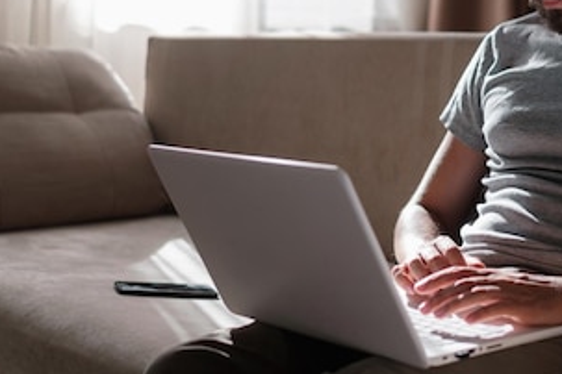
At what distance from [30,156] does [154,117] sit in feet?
1.29

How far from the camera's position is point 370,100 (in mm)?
2217

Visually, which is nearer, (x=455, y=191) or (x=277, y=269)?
(x=277, y=269)

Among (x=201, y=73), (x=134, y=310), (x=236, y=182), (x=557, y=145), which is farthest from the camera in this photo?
(x=201, y=73)

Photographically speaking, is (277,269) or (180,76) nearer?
(277,269)

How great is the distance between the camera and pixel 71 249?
219 centimetres

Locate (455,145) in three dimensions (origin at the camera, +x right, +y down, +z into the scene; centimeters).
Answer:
(25, -6, 166)

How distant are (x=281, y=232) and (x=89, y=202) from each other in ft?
4.40

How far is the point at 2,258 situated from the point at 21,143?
396 millimetres

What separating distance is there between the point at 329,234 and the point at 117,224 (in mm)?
1417

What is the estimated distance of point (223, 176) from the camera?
1205 mm

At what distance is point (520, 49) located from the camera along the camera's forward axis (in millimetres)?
1564

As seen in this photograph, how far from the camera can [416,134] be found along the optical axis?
214 centimetres

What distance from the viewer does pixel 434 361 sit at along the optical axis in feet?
3.68

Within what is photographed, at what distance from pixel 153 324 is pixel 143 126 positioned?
105 cm

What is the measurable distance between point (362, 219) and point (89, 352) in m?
0.68

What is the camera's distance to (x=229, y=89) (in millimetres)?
2530

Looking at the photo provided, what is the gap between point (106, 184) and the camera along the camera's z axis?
249 cm

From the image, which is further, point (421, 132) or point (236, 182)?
point (421, 132)

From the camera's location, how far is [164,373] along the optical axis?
129cm

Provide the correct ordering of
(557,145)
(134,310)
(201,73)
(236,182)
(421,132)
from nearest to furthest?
1. (236,182)
2. (557,145)
3. (134,310)
4. (421,132)
5. (201,73)

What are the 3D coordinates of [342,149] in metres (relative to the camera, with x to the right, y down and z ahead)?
(0.12, -0.07, 2.27)

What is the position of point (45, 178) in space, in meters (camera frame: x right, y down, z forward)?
(-0.48, -0.02, 2.40)
